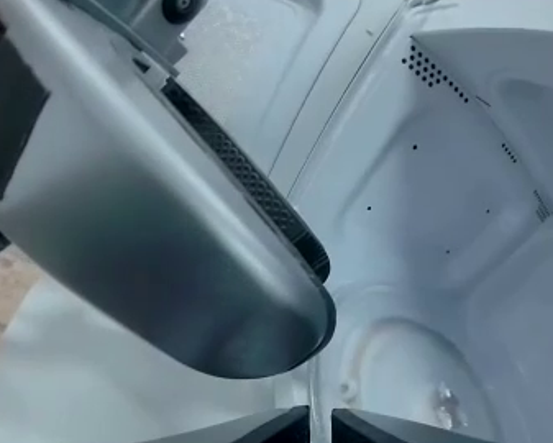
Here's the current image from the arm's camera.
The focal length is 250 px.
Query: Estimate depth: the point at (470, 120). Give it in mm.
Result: approximately 149 millimeters
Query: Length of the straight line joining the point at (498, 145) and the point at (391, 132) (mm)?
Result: approximately 97 millimeters
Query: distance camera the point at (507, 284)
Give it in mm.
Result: approximately 214 millimeters
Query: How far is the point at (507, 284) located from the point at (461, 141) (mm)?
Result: approximately 195 millimeters
